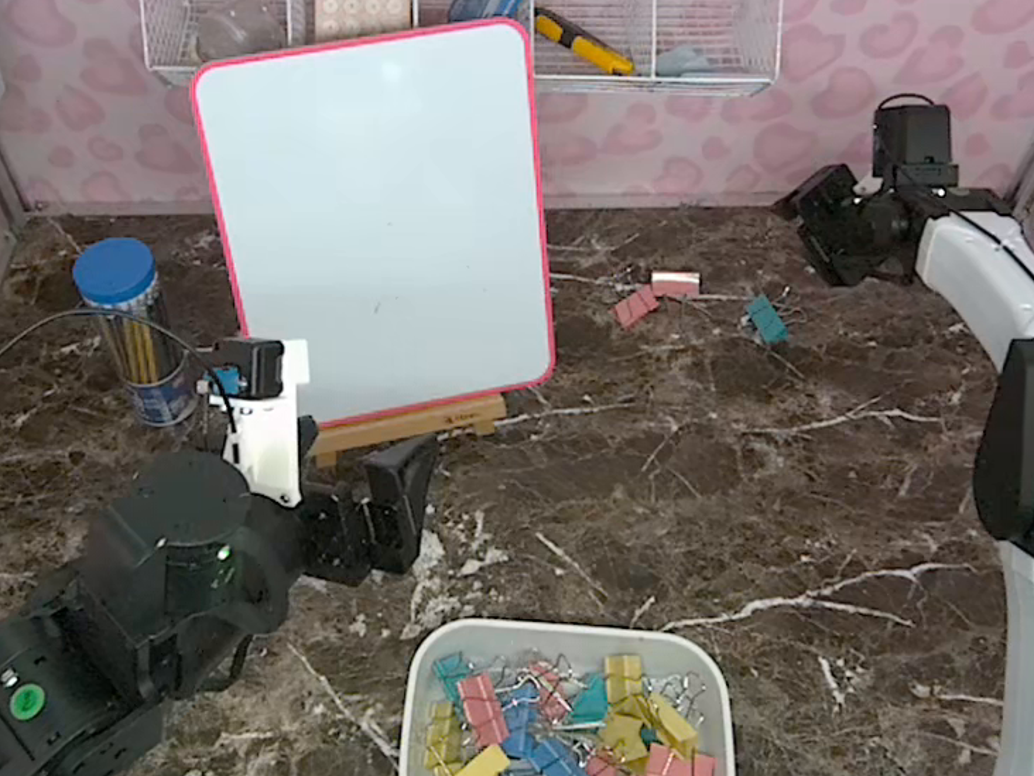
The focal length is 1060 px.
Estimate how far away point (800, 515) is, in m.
0.979
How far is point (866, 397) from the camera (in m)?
1.064
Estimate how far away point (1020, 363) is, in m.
0.624
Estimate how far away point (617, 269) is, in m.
1.168
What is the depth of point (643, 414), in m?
1.048
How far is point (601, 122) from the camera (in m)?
1.192
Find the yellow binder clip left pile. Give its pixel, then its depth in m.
(462, 773), 0.779 m
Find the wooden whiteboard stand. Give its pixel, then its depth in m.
(475, 413), 0.990 m
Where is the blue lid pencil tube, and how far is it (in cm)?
(117, 280), 90.5 cm
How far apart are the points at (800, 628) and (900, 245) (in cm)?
33.8
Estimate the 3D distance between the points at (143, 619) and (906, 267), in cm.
62.1
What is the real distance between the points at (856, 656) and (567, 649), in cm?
25.4
